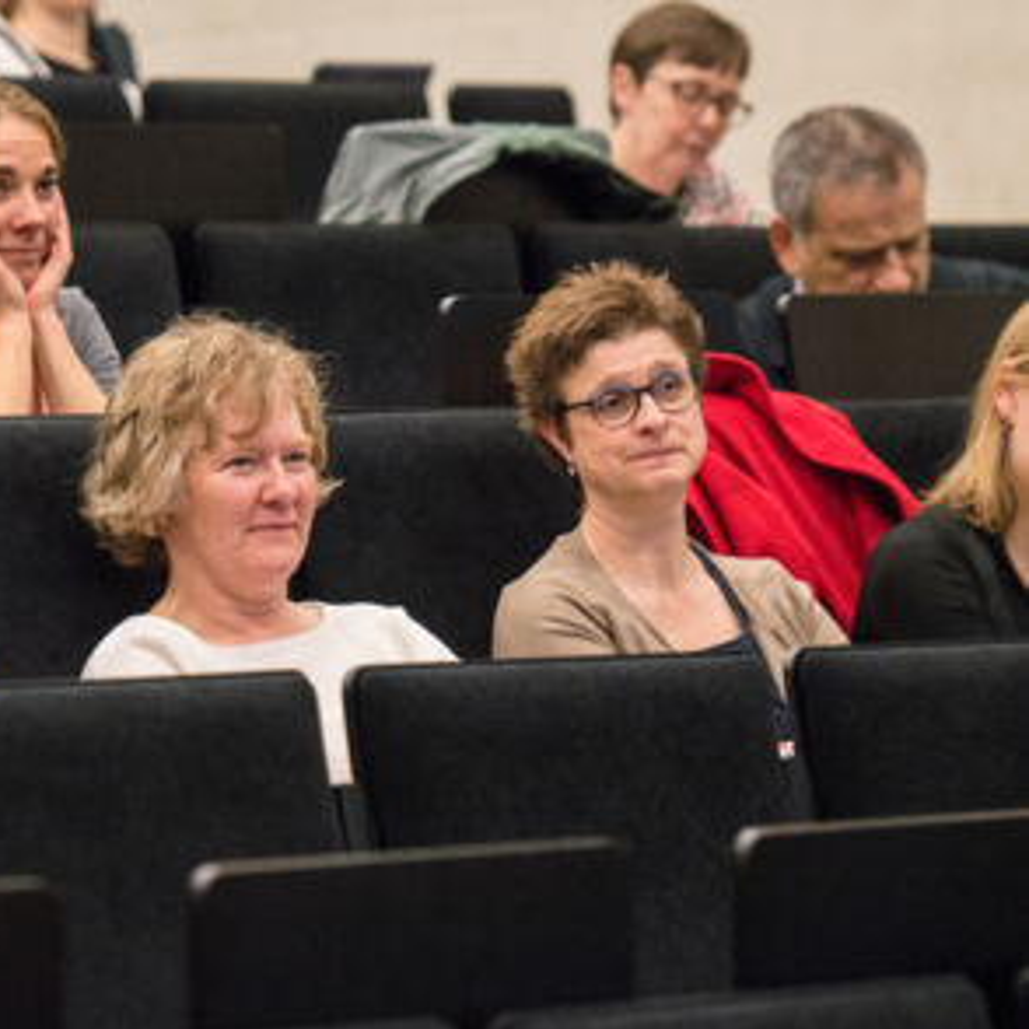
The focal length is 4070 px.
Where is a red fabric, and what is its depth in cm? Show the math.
Location: (792, 484)
Opposite edges: (708, 355), (862, 575)
Span in the image = sqrt((862 - 708)^2 + (575 - 355)^2) = 269 px
Physical span ≈ 32.2 cm
Distance = focal length * physical span / span in the image = 4070 * 32.2 / 269 = 487.2 cm
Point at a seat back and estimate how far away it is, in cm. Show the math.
Location: (589, 778)
Opposite edges: (351, 712), (806, 817)
Span in the image = sqrt((806 - 351)^2 + (817 - 712)^2) = 467 px
Physical span ≈ 42.5 cm
Distance = focal length * physical span / span in the image = 4070 * 42.5 / 467 = 370.4 cm
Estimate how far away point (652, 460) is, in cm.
450.5
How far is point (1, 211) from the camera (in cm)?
492.2
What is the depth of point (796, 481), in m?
4.864
